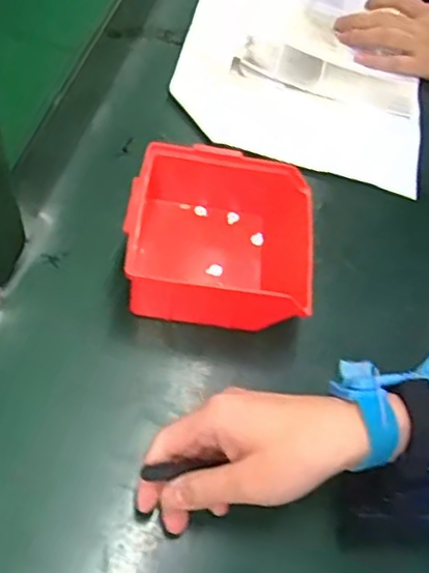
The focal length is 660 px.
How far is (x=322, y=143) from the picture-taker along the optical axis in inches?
25.40

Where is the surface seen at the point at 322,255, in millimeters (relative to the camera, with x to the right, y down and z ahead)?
(90, -26, 547)

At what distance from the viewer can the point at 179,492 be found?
1.305 feet

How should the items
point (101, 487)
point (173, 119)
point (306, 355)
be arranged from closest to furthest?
point (101, 487)
point (306, 355)
point (173, 119)

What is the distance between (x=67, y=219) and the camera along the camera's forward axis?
52.5cm

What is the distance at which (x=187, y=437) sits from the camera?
399 millimetres

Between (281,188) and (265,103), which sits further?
(265,103)

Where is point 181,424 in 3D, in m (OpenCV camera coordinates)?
(-0.020, 0.082, 0.401)

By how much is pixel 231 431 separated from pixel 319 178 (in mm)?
275

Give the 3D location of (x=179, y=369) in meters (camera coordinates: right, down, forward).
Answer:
(-0.025, 0.059, 0.476)

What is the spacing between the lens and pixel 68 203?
533mm

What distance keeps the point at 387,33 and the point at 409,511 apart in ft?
1.61

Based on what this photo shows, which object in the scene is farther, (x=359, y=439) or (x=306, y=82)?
(x=306, y=82)

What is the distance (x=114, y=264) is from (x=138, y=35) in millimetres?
269

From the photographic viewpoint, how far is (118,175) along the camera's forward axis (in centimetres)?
56.2

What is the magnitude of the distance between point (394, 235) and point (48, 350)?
0.32 metres

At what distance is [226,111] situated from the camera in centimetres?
63.0

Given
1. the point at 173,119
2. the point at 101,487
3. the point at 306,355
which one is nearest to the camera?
the point at 101,487

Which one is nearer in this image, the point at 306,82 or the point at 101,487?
the point at 101,487

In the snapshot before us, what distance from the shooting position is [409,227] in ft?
1.94

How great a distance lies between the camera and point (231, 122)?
63.6 centimetres

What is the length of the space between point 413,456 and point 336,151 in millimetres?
345
